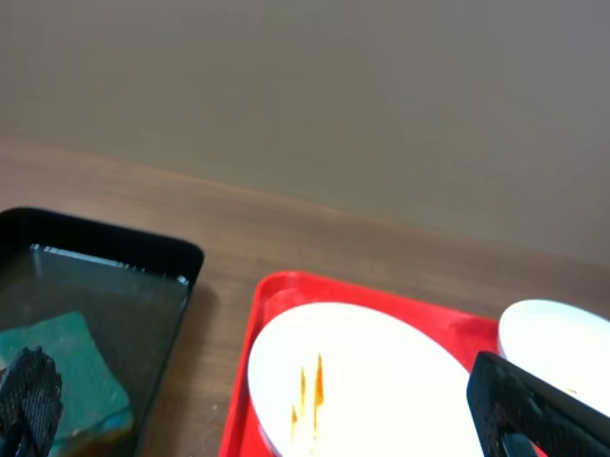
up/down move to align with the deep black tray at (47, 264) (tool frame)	12.0 cm down
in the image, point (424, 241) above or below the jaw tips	above
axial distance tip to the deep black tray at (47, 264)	24.9 cm
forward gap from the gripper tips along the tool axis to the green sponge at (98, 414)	8.8 cm
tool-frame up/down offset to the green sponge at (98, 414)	12.1 cm down
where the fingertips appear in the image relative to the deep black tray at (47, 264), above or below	below
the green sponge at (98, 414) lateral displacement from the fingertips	9.1 cm left
